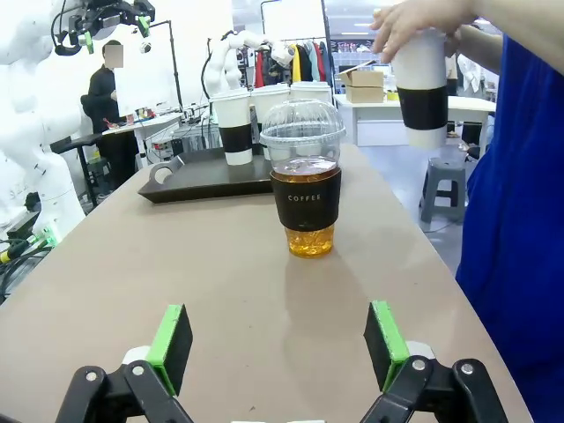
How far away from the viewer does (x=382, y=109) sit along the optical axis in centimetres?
163.5

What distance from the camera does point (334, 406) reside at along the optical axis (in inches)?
7.91

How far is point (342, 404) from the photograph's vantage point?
7.92 inches

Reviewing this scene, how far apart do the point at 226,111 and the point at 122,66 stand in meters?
2.727

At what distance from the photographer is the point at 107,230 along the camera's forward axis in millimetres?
506

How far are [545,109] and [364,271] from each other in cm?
25.6

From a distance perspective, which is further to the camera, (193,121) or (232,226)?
(193,121)

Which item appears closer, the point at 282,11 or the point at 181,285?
the point at 181,285

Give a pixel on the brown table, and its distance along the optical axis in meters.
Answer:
(176, 291), 0.341 meters

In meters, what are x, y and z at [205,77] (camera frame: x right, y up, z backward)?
(-0.576, 1.068, -2.194)

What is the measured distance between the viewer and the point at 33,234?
2.279 feet

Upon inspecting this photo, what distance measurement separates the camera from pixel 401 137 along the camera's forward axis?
4276mm

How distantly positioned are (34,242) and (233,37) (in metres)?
1.982

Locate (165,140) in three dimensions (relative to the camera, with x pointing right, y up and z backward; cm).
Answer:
(-97.1, 65.4, -247.8)

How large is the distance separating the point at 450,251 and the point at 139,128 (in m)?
2.396

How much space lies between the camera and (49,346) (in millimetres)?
258

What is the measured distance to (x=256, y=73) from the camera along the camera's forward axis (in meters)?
4.134

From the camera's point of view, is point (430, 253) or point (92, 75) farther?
point (92, 75)
